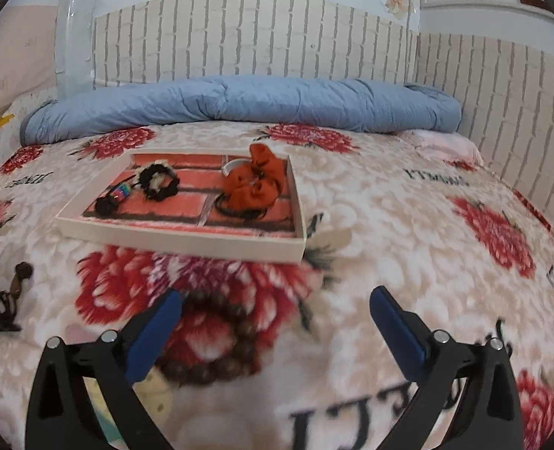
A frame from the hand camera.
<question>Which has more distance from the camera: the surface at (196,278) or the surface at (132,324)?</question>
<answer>surface at (196,278)</answer>
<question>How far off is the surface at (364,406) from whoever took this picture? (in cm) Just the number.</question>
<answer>12.6</answer>
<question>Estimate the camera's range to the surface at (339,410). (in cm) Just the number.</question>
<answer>12.5</answer>
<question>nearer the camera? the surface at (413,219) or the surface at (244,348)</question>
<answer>surface at (244,348)</answer>
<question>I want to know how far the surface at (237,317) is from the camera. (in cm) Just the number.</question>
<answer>18.6</answer>
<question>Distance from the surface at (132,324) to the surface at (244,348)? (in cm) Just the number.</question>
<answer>11.8</answer>
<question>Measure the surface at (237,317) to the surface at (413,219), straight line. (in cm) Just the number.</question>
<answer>30.5</answer>
